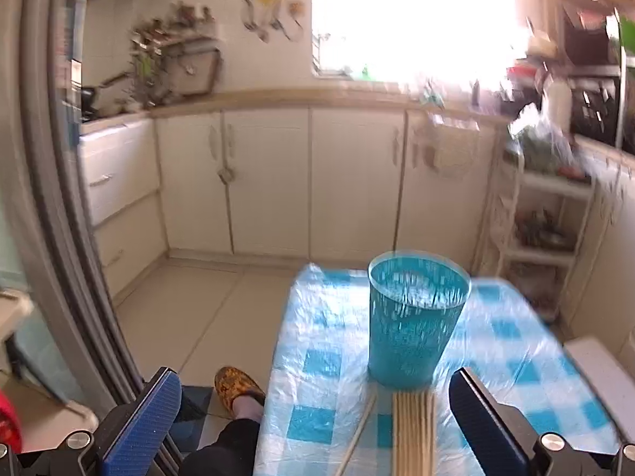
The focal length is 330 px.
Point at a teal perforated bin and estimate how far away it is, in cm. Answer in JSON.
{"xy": [419, 292], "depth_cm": 46.9}
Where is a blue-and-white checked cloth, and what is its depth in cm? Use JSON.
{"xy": [319, 383], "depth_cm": 45.5}
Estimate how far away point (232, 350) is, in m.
1.112
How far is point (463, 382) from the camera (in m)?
0.099
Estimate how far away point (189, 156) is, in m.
1.338
